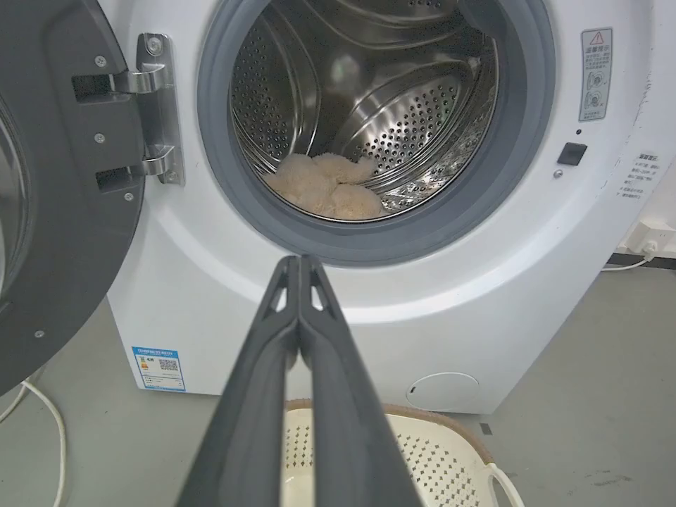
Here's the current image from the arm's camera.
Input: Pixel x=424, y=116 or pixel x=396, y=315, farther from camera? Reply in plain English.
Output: Between pixel x=424, y=116 and pixel x=396, y=315, the object deeper in the scene is pixel x=424, y=116.
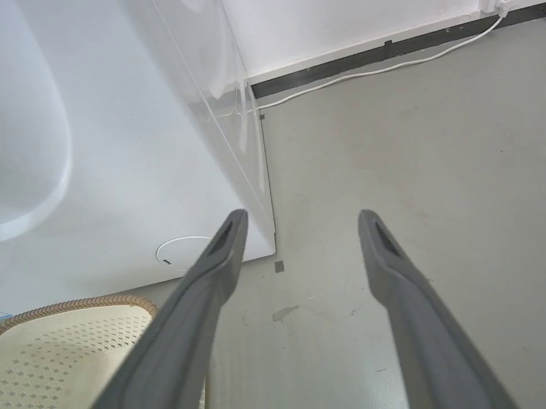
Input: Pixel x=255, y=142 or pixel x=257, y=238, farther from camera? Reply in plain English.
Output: Between pixel x=255, y=142 and pixel x=257, y=238, the object deeper in the scene is pixel x=255, y=142.
